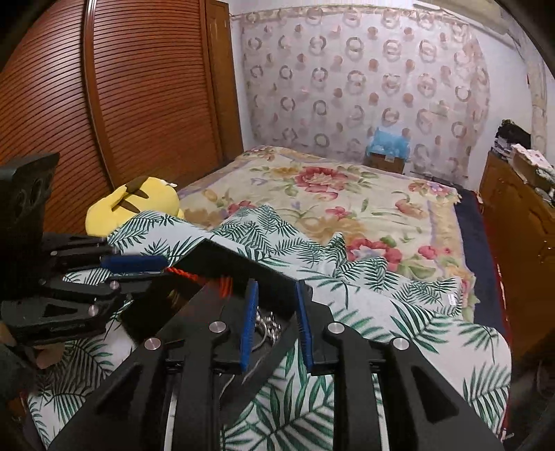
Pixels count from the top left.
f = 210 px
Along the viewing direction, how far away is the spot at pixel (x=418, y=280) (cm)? 50.1 centimetres
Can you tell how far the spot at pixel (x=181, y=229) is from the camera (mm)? 324 millimetres
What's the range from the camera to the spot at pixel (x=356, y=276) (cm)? 46.5 centimetres
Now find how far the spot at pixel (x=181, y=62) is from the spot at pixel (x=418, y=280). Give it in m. 1.376 metres
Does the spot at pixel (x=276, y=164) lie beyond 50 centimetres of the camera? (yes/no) yes
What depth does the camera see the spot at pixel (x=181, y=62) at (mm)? 756 millimetres
